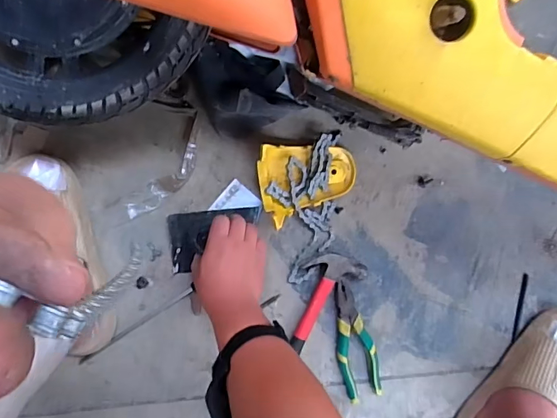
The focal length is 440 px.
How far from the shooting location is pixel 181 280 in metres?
0.66

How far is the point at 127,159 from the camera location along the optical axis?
2.088 ft

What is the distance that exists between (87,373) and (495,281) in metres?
0.66

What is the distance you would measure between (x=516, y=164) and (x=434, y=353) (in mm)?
394

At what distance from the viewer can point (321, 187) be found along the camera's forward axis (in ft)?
2.17

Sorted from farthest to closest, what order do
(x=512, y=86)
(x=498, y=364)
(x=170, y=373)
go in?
(x=498, y=364)
(x=170, y=373)
(x=512, y=86)

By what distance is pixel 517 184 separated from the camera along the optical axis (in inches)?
27.97

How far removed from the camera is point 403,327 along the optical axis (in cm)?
72.9

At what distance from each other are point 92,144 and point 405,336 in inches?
22.51

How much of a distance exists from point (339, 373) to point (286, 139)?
1.234ft

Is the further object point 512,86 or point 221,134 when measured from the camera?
point 221,134

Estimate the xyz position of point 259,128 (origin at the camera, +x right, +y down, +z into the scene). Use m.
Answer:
(-0.029, -0.120, 0.651)

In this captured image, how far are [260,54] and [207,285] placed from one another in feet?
1.07

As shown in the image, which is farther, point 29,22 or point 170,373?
point 170,373

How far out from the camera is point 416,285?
0.73m

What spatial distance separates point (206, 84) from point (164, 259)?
10.29 inches

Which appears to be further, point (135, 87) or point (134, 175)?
point (134, 175)

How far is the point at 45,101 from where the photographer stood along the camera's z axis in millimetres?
486

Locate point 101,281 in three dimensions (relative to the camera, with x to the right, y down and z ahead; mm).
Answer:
(-258, 106, 632)

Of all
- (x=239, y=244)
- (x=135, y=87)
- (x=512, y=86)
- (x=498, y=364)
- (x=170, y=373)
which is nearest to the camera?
(x=512, y=86)

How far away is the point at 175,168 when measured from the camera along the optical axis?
63.9 centimetres

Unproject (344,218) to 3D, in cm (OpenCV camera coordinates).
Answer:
(10.1, 1.4, 68.6)

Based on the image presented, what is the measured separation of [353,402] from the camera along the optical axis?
2.345ft
